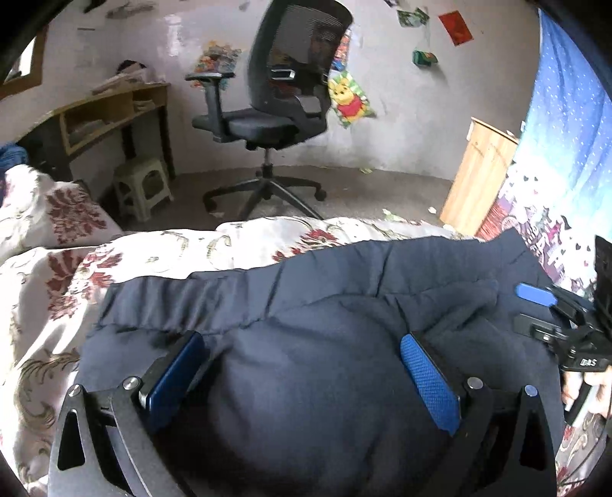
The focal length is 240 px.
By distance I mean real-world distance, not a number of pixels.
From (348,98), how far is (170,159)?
1.343m

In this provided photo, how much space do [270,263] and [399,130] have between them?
1.889m

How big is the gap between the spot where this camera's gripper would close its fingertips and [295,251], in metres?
0.176

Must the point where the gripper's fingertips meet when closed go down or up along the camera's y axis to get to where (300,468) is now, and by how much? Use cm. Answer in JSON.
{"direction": "down", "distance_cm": 4.8}

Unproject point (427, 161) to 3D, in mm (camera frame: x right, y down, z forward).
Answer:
(1154, -970, 1811)

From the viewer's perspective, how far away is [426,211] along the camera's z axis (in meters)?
1.396

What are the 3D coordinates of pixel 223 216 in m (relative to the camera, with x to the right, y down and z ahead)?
(-0.404, -0.256, 1.136)

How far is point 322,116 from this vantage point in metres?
0.765

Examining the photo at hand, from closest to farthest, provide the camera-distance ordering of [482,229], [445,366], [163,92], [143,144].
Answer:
[445,366] → [482,229] → [163,92] → [143,144]

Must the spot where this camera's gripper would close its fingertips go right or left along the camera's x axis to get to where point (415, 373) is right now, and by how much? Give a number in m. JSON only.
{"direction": "right", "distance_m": 0.054}

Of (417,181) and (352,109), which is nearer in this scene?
(352,109)

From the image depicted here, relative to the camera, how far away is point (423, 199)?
1.522 meters

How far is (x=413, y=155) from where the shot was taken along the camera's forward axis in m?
1.750

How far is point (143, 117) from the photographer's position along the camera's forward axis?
1.085 meters

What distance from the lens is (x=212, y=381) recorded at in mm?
106

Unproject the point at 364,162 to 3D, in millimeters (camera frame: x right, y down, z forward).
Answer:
(503, -849, 1743)

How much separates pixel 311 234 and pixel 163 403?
0.295m

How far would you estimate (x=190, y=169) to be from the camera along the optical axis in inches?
58.71

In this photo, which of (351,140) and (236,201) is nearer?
(236,201)

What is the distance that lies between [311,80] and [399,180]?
1.298 metres

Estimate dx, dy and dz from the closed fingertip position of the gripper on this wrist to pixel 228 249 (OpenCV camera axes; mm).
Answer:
(-95, -57, 161)

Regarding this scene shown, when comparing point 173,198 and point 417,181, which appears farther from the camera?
point 417,181

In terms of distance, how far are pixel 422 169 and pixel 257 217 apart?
165.0cm

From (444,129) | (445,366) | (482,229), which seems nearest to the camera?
(445,366)

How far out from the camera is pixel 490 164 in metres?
0.866

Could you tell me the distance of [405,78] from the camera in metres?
1.242

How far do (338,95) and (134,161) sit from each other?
55.16 inches
